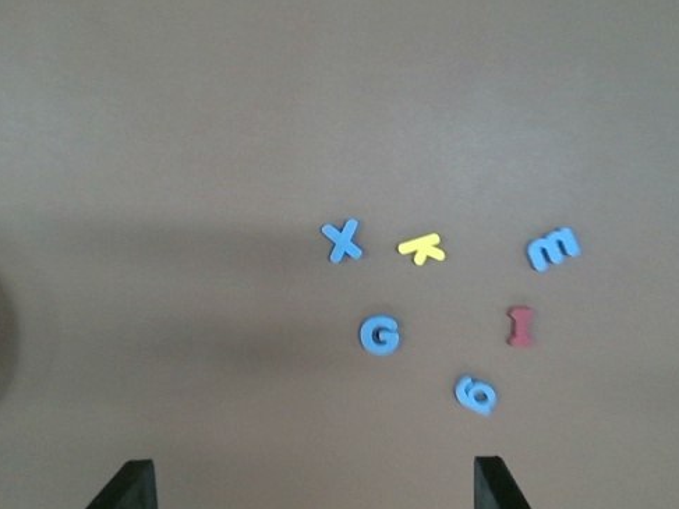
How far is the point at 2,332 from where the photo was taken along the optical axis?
1.540ft

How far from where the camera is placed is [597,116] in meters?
0.415

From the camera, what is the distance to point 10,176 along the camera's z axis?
1.493 ft

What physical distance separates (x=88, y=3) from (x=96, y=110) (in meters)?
0.084

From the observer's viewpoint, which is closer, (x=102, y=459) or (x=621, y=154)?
(x=621, y=154)

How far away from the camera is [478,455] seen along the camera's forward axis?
449 millimetres

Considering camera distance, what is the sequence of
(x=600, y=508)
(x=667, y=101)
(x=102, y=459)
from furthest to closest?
(x=102, y=459)
(x=600, y=508)
(x=667, y=101)

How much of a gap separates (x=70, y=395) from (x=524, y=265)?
0.403m

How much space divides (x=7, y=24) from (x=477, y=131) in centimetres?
38.7

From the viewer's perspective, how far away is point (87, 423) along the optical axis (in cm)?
47.3

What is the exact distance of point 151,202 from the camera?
1.472 ft

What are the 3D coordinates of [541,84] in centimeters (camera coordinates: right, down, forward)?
(15.7, -13.2, 41.6)

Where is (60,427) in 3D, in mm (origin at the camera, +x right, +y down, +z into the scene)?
(-246, 153, 475)

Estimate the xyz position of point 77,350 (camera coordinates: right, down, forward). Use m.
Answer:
(-0.226, 0.083, 0.466)

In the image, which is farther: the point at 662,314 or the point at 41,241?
the point at 41,241

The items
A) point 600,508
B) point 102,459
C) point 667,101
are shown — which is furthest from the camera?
point 102,459

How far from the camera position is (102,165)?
448 millimetres

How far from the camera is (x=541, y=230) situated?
16.82 inches

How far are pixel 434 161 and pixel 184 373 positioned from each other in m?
0.274

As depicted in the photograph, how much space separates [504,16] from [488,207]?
0.479 ft

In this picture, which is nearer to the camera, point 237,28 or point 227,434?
point 237,28

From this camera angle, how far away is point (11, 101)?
1.471 feet

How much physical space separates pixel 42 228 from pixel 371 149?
28.3cm
